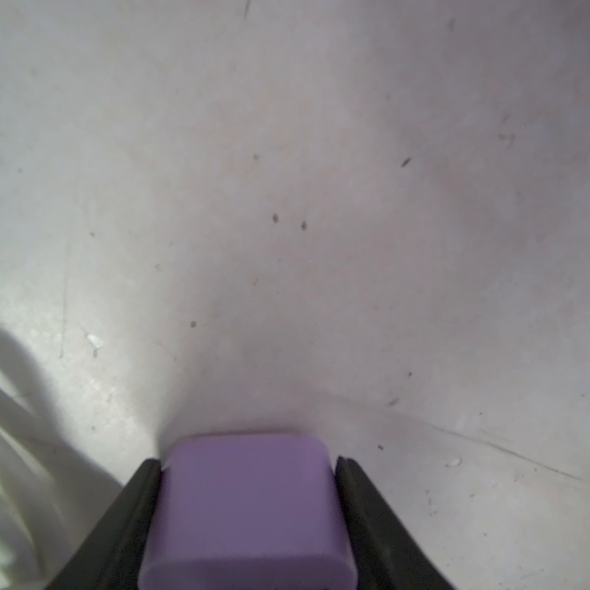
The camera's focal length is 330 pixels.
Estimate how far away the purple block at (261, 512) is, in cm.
8.0
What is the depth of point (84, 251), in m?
0.074
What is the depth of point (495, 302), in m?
0.097
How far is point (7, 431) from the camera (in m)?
0.087
